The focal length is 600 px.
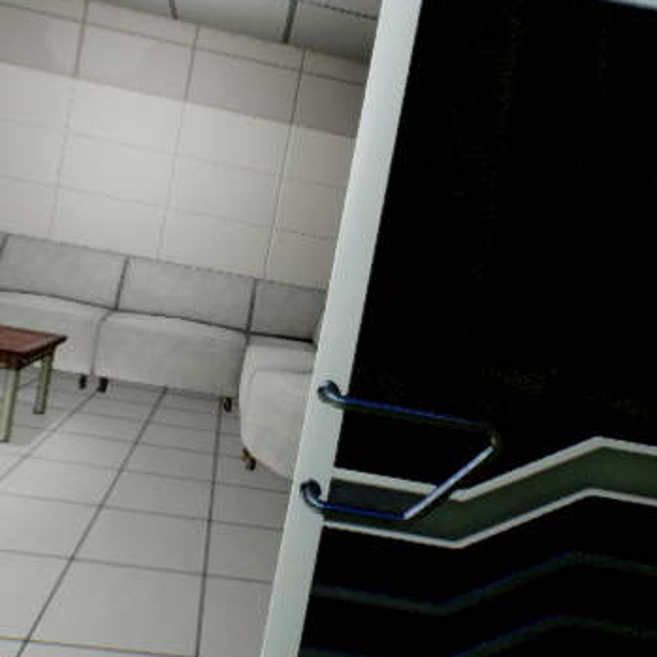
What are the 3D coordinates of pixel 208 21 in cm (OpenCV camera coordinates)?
(-109, -274, 524)

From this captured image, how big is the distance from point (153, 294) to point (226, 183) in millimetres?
1251

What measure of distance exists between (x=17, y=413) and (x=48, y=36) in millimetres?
3484

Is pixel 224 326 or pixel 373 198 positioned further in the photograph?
pixel 224 326

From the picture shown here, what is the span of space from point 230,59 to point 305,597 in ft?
17.2

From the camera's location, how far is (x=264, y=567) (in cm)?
249

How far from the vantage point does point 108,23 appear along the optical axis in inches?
207

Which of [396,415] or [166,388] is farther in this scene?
[166,388]

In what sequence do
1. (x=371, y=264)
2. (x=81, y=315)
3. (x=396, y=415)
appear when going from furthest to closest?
1. (x=81, y=315)
2. (x=371, y=264)
3. (x=396, y=415)

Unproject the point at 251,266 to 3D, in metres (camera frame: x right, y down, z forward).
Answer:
(-0.76, -0.60, 5.70)

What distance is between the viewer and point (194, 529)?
2.70 meters

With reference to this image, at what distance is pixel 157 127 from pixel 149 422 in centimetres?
282

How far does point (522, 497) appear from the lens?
4.45ft

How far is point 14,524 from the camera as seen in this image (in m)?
2.41

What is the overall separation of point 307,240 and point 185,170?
1316 millimetres

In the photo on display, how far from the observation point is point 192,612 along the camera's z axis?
208cm

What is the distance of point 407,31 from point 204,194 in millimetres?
4566

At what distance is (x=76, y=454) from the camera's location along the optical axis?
3317mm

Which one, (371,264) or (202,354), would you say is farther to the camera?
(202,354)

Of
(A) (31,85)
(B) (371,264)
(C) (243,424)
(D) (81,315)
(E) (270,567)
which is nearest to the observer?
(B) (371,264)

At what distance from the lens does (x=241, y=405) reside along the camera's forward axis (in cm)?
394

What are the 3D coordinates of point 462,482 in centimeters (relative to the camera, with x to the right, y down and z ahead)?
(26, 31, 123)

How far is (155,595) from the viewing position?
213cm
